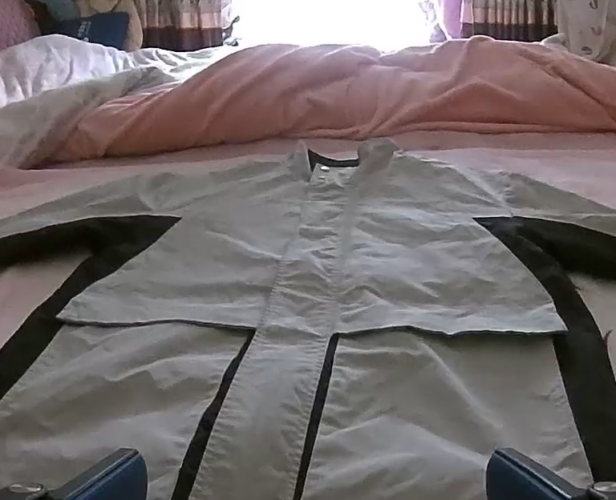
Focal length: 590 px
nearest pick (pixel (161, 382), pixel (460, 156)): pixel (161, 382)
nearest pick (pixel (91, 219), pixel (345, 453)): pixel (345, 453)
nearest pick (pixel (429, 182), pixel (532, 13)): pixel (429, 182)
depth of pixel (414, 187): 31 inches
